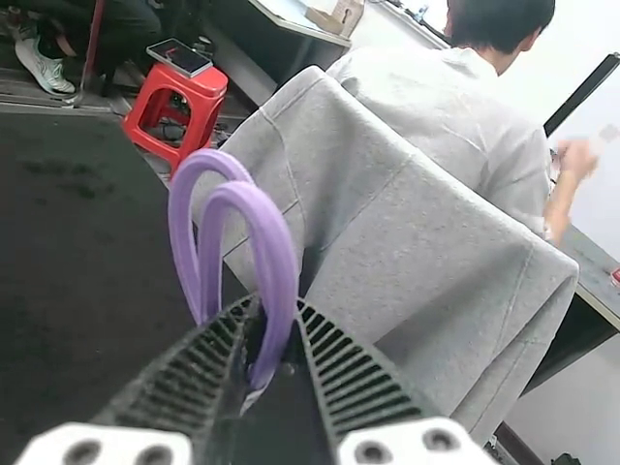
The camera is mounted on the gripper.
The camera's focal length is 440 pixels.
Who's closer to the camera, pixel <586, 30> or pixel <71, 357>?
pixel <71, 357>

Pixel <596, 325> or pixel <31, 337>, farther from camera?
pixel <596, 325>

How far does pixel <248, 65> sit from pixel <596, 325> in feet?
7.1

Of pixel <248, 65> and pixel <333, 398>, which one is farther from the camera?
pixel <248, 65>

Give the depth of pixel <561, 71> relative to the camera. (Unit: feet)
6.0

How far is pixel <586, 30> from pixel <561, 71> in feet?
0.6

